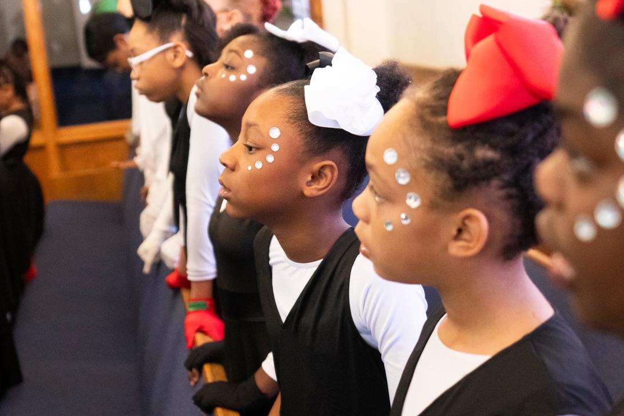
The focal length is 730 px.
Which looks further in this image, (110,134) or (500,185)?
(110,134)

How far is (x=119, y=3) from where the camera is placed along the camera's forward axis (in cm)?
282

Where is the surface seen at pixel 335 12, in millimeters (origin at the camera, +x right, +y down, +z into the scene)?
(166, -1350, 5036)

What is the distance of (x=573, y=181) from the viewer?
1.55ft

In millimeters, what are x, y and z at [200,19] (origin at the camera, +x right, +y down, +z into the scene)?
(-315, -530, 2063)

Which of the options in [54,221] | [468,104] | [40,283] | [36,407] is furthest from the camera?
[54,221]

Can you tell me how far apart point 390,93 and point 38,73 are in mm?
4473

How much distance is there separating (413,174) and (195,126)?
46.7 inches

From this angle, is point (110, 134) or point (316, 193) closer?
point (316, 193)

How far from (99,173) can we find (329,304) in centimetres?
458

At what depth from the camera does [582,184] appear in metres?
0.46

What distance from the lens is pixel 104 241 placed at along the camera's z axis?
14.4 ft

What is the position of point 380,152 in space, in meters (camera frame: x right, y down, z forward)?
(0.08, -0.07, 0.87)

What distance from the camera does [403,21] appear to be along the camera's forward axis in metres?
4.49

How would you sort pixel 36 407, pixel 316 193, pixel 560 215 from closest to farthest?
pixel 560 215
pixel 316 193
pixel 36 407

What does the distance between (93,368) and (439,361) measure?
2268mm

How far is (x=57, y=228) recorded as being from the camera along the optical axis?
4625 millimetres

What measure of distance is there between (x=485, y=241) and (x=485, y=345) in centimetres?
12

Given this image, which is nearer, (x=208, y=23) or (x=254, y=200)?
(x=254, y=200)

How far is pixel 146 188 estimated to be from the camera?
348 cm

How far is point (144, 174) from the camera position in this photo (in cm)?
382

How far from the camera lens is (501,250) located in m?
0.81

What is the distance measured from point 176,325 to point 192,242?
0.90 ft
